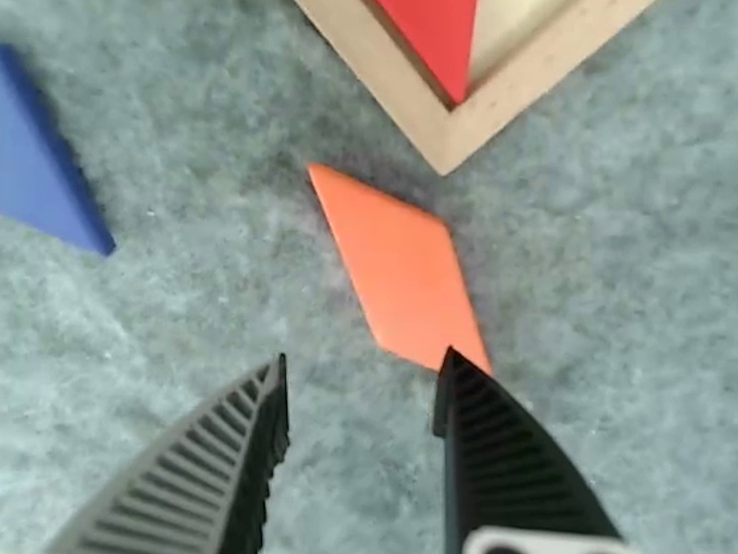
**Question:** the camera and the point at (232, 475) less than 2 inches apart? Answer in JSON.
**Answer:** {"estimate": false}

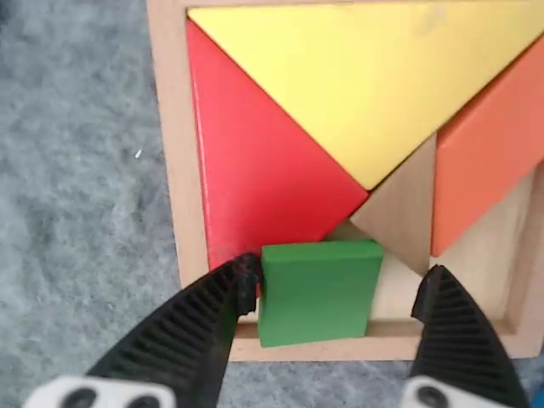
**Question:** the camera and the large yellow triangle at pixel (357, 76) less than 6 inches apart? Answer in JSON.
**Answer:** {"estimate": true}

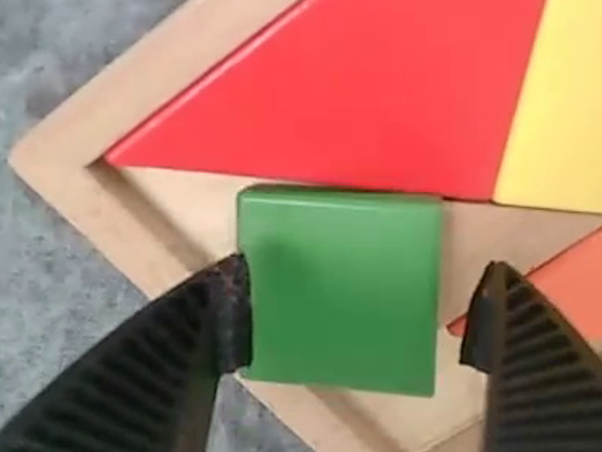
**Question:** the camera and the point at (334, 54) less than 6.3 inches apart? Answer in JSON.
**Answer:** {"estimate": true}

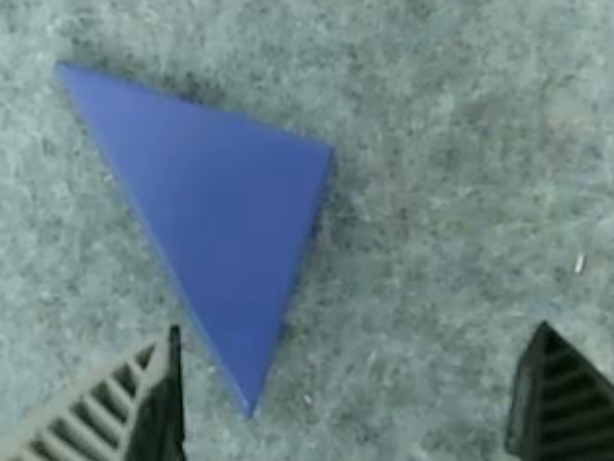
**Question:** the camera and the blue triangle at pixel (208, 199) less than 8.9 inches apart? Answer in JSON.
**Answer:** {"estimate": true}

